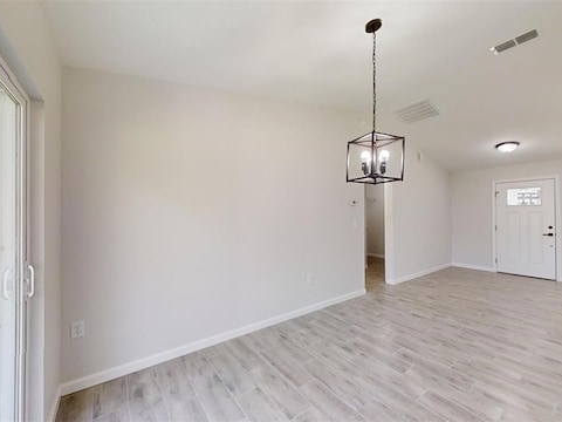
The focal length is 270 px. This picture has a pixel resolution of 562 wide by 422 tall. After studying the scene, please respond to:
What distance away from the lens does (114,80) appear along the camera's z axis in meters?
2.27

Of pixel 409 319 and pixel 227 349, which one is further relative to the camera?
pixel 409 319

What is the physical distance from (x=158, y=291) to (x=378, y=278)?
13.5 feet

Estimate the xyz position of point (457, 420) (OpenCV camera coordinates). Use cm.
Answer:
(113, 133, 168)

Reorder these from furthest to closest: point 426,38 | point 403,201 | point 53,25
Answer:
point 403,201, point 426,38, point 53,25

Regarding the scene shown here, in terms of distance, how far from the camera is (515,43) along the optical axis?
2283 millimetres

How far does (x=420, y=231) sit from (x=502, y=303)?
1851 millimetres

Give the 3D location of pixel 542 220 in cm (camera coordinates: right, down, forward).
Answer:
(496, 19, 494)

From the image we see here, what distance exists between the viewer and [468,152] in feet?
16.1

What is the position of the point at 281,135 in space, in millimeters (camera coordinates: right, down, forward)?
(15, -895, 3197)

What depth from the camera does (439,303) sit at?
148 inches

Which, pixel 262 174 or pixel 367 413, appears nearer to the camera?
pixel 367 413

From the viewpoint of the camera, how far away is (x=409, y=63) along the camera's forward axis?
2508 millimetres

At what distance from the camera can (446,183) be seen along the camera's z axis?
606 centimetres

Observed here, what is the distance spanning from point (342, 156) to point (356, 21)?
6.60 ft

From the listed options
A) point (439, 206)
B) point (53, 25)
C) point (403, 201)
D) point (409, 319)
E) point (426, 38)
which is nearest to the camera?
point (53, 25)

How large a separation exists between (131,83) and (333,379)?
2.95 metres

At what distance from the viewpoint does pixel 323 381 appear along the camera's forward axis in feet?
6.93

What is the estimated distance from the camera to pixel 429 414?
175 centimetres

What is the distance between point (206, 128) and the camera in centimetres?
267

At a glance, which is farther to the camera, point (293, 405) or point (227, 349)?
point (227, 349)

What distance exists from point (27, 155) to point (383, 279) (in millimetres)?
5132

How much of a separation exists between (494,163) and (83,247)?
6.74 metres
